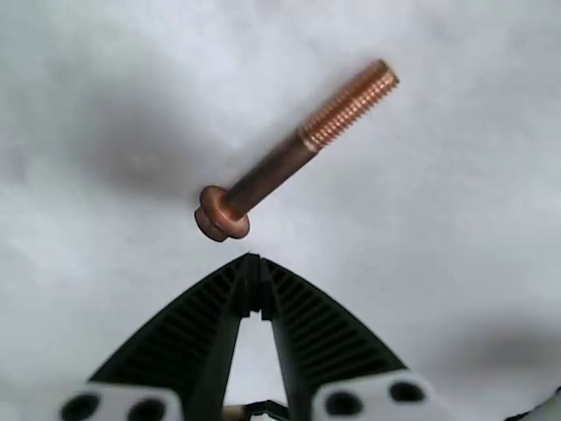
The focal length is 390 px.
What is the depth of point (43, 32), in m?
0.111
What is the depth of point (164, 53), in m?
0.113
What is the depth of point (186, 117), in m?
0.124
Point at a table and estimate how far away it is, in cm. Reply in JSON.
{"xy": [456, 289], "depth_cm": 16.3}
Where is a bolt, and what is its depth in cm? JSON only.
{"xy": [293, 153], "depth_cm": 12.5}
